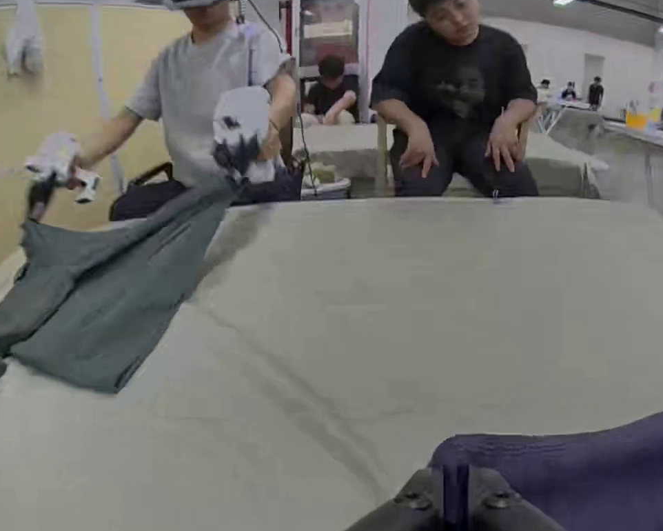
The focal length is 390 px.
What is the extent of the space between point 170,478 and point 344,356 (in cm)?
23.4

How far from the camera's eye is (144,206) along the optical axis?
1129 mm

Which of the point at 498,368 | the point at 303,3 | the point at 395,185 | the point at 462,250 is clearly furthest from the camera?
the point at 303,3

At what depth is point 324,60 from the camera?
3.177m

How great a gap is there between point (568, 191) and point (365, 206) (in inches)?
48.68

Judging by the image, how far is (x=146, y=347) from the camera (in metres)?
0.514

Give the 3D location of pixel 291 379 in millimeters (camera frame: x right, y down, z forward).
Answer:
(-48, 123, 425)

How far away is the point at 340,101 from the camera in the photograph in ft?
9.931

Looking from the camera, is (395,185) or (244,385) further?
(395,185)

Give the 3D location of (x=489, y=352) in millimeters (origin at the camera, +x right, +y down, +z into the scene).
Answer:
(181, 100, 420)

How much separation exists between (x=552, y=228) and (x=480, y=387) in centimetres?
53.5

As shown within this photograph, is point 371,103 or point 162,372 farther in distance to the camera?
point 371,103

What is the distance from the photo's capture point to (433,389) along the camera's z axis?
380 millimetres

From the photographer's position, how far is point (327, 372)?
429mm

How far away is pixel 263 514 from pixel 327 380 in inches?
6.51

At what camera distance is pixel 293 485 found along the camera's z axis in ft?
0.991

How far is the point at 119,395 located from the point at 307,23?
372.2 centimetres

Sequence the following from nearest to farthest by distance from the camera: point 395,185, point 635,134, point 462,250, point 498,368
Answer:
point 498,368
point 462,250
point 635,134
point 395,185

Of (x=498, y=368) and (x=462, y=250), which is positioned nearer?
(x=498, y=368)

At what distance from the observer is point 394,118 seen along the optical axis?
1.227 meters

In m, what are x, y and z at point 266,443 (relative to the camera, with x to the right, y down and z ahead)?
(-0.069, 0.163, 0.349)

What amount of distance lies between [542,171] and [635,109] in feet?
2.254

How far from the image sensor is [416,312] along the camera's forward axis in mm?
513
